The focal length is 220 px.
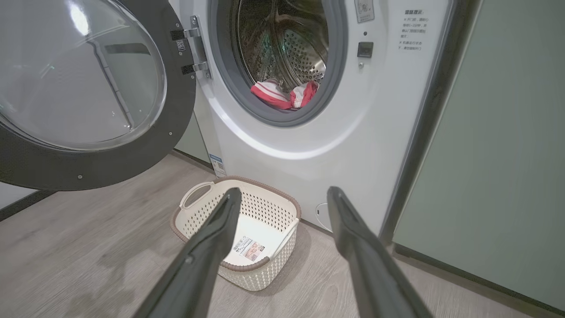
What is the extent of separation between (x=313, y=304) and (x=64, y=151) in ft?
2.040

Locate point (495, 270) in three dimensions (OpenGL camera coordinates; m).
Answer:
(0.436, -0.190, -0.420)

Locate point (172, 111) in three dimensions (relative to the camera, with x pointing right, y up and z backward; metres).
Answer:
(-0.276, 0.168, -0.537)

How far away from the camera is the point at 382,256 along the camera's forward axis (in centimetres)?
7.0

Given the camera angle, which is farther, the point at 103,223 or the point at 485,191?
the point at 103,223

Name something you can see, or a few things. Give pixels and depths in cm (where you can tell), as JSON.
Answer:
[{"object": "drum", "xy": [291, 48]}, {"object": "hinge", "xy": [194, 48], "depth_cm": 54.1}, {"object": "clothes", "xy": [284, 95], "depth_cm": 58.9}, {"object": "washing machine", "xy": [309, 146], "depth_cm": 52.0}]

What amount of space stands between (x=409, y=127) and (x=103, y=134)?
23.37 inches

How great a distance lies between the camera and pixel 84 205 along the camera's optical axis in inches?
33.65

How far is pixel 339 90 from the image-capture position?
1.348ft

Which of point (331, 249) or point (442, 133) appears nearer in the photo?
point (442, 133)

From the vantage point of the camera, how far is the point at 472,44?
0.880ft

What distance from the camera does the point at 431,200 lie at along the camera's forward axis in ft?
1.377

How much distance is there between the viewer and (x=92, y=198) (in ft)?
2.913

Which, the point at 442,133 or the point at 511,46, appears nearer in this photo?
the point at 511,46

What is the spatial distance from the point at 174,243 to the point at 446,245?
73.3 centimetres

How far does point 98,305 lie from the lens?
0.537m

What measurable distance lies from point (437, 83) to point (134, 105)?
1.917ft

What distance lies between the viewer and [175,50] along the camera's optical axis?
498 millimetres
